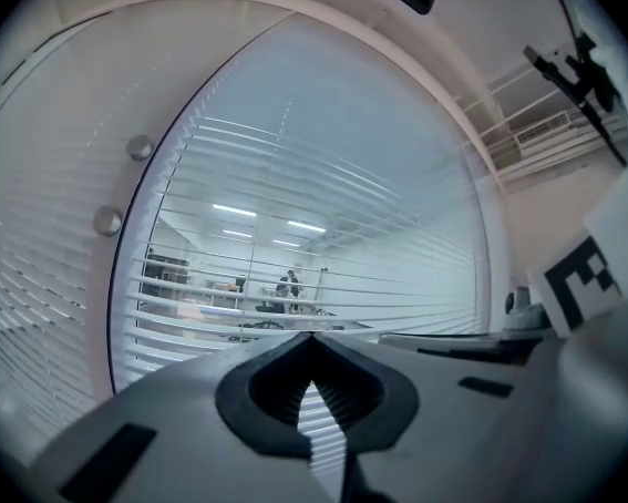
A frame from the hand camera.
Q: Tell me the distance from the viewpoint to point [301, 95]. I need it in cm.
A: 25.6 centimetres
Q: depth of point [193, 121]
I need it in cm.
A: 16.9 centimetres
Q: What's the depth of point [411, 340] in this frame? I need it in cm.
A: 11.8 centimetres
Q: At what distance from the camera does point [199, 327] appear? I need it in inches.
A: 6.4 inches
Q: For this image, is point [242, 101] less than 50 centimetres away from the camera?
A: Yes
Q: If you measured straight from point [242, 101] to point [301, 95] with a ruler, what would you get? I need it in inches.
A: 4.9 inches
